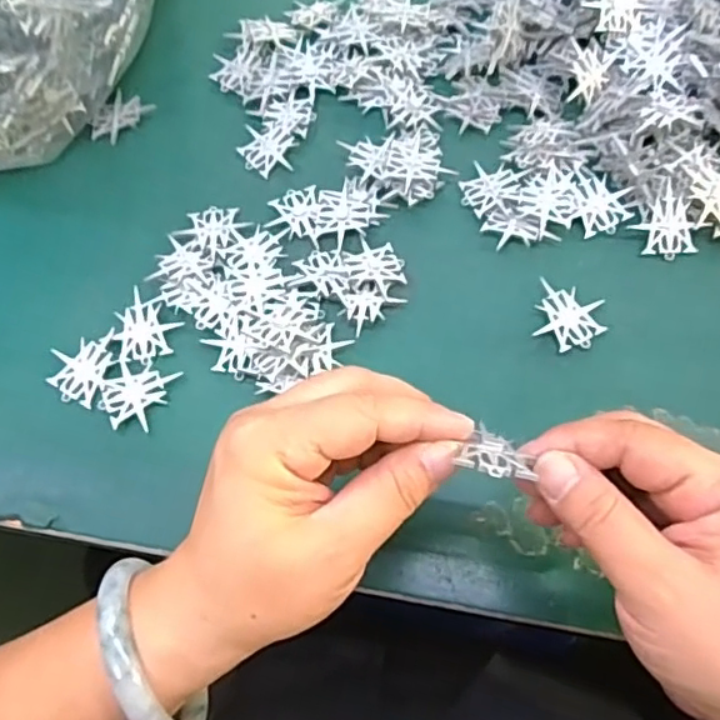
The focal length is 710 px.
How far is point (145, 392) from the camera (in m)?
0.345
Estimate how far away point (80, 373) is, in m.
0.353
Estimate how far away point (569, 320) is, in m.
0.352
